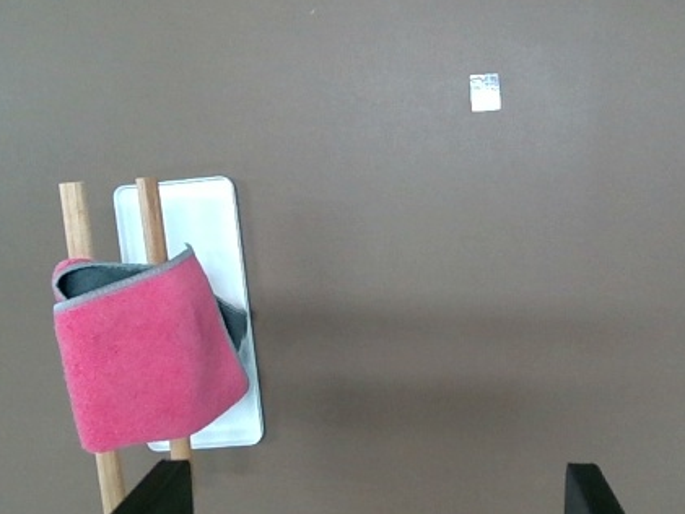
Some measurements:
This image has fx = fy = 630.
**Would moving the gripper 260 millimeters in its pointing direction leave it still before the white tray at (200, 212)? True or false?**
True

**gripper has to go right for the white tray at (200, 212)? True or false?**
False

